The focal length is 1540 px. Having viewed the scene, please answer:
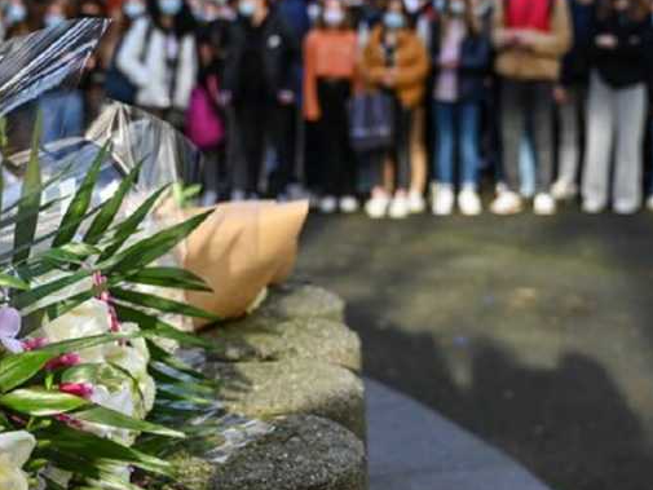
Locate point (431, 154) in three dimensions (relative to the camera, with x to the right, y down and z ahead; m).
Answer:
(0.79, -0.68, 11.53)

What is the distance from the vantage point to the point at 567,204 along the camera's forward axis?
1115cm

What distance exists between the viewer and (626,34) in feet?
34.5

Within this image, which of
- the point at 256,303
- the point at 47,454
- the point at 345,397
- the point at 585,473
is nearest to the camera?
the point at 47,454

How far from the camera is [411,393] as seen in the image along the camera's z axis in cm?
620

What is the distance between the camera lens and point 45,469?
7.40 feet

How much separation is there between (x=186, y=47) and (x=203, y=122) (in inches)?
21.9

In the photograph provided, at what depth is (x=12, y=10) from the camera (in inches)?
471

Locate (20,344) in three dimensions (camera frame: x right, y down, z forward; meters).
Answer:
(-0.44, 0.14, 2.21)

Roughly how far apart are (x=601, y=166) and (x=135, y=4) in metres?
3.62

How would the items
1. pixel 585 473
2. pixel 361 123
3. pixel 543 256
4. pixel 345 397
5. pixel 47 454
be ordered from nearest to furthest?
pixel 47 454 < pixel 345 397 < pixel 585 473 < pixel 543 256 < pixel 361 123

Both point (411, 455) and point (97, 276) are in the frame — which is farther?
point (411, 455)

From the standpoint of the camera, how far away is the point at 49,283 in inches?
90.4

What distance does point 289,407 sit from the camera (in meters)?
3.07

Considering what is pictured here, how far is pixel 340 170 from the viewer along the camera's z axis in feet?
36.8

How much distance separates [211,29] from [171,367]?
8.59 metres

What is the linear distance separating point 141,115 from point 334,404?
789mm

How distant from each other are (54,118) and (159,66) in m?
8.24

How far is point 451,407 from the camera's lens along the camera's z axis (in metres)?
5.99

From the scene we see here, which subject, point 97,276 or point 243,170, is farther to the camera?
point 243,170

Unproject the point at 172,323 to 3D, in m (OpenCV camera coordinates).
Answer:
(-0.33, 0.17, 3.28)

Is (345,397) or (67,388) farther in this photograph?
(345,397)

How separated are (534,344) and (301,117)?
4.71 metres
